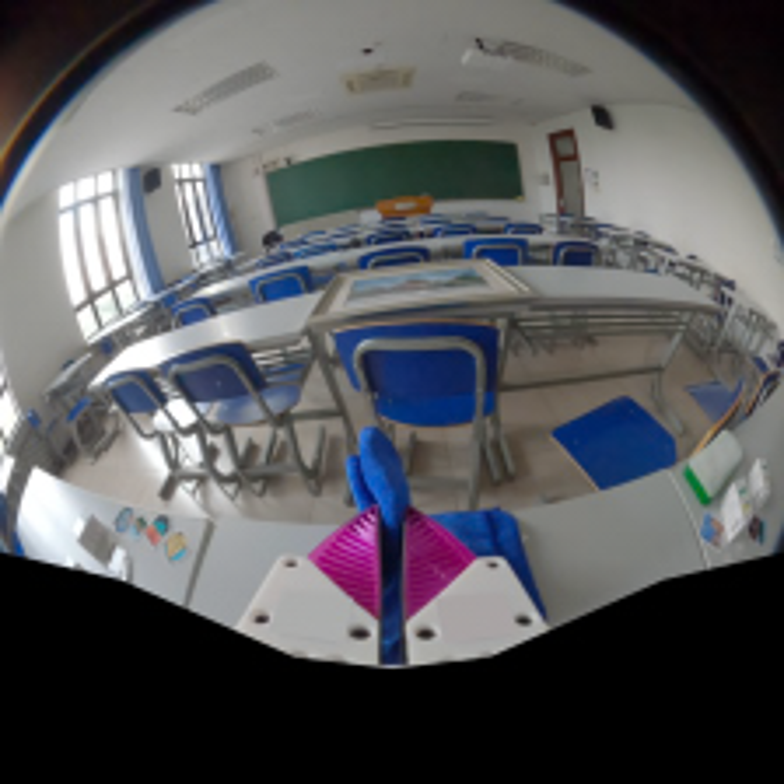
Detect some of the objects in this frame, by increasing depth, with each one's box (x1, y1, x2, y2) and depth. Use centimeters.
1. round colorful sticker: [164, 532, 186, 564], 29.3 cm
2. blue chair: [553, 396, 676, 490], 71.4 cm
3. blue chair: [332, 322, 514, 508], 72.9 cm
4. blue chair: [161, 343, 326, 494], 86.0 cm
5. framed picture: [308, 259, 532, 329], 89.9 cm
6. blue chair: [105, 371, 220, 500], 118.7 cm
7. blue chair: [553, 242, 602, 266], 149.0 cm
8. blue chair: [357, 245, 430, 270], 149.9 cm
9. blue chair: [462, 238, 528, 266], 153.3 cm
10. blue chair: [172, 298, 217, 329], 158.1 cm
11. blue chair: [248, 266, 315, 304], 165.0 cm
12. blue chair: [364, 228, 413, 245], 225.1 cm
13. blue curtain: [203, 164, 238, 256], 459.8 cm
14. green chalkboard: [266, 140, 522, 228], 523.3 cm

